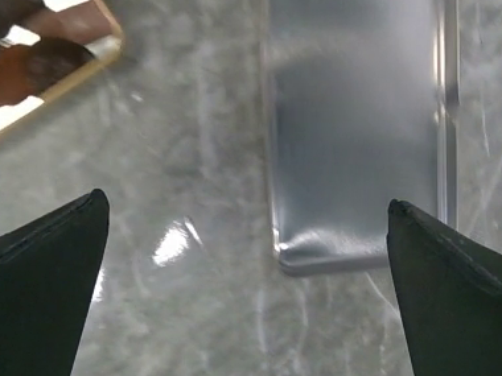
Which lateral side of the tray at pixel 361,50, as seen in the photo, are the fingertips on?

left

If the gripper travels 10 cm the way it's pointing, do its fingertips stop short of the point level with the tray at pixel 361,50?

yep

